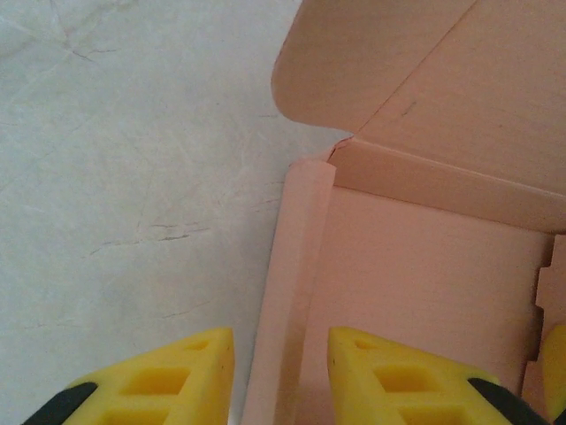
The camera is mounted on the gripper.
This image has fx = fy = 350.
Point (x=359, y=226) sits deeper in the scene than point (x=96, y=261), by 2.1 cm.
The distance between the camera and point (x=432, y=297) comes out to 14.9 cm.
Point (x=44, y=262) has a depth from the camera of 11.1 cm.
Taking depth into account, point (x=51, y=387) and point (x=432, y=297) are 14.7 cm apart.
Point (x=94, y=223) appears at a camera distance of 11.5 cm.
Comparing point (x=51, y=387) with point (x=520, y=199), the nearer to the camera is point (x=51, y=387).
